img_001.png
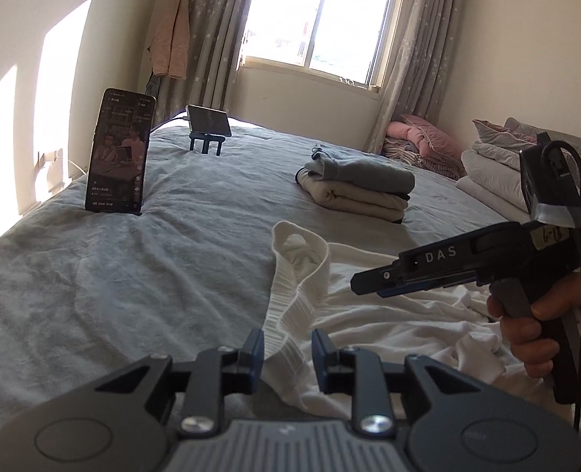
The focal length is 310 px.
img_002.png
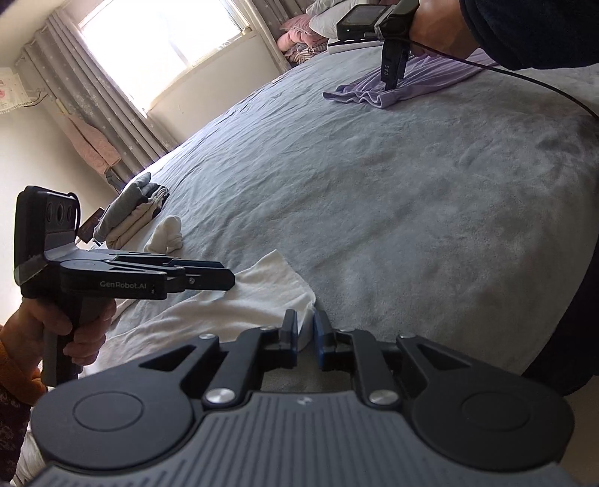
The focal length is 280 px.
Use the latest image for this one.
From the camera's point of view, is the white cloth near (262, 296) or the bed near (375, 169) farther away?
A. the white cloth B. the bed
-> B
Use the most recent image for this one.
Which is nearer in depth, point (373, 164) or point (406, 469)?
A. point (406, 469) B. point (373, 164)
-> A
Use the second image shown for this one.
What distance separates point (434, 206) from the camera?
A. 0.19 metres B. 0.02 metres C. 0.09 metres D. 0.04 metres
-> A
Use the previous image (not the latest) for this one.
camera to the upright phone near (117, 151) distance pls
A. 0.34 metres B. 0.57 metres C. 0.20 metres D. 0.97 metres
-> A
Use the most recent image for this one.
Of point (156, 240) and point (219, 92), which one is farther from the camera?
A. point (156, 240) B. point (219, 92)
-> B
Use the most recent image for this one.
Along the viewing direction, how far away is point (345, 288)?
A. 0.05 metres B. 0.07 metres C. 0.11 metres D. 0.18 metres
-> D
